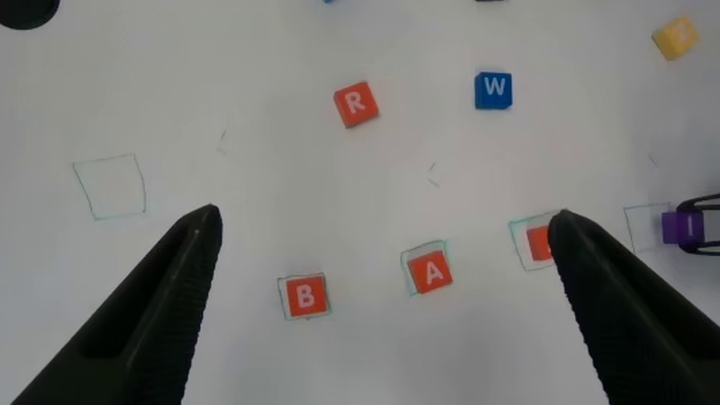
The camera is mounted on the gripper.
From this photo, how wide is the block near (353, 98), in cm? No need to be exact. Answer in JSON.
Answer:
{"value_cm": 3}
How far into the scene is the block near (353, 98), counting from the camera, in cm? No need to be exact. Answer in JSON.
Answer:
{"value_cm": 37}
